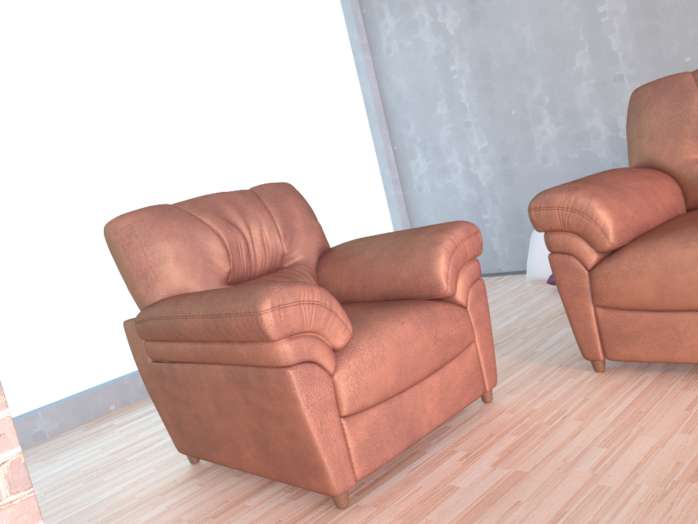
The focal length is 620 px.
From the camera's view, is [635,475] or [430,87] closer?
[635,475]

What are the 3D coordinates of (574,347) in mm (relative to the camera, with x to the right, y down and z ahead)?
(897, 339, 2461)

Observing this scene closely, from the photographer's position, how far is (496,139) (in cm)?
414

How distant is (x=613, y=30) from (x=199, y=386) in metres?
3.01

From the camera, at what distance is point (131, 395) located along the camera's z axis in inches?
129

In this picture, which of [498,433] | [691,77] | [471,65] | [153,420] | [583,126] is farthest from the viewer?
[471,65]

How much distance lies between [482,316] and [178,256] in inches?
40.5

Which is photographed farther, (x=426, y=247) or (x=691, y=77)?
(x=691, y=77)

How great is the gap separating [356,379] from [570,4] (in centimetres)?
294

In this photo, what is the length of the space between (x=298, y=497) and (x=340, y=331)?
0.51 m

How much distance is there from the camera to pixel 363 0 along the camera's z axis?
15.3ft

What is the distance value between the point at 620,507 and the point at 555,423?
1.60ft

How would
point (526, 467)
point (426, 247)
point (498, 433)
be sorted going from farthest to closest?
1. point (426, 247)
2. point (498, 433)
3. point (526, 467)

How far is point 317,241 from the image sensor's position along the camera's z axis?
2440 millimetres

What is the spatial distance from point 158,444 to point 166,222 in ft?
3.19

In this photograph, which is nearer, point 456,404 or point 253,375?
point 253,375

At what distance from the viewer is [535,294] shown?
139 inches

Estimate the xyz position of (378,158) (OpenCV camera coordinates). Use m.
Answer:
(0.23, -0.81, 4.81)

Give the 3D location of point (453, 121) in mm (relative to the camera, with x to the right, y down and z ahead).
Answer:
(735, -990, 4344)

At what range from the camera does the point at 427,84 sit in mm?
4423

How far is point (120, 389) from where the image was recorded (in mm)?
3236

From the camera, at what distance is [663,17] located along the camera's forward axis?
326 centimetres

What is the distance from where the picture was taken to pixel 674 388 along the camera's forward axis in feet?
6.12
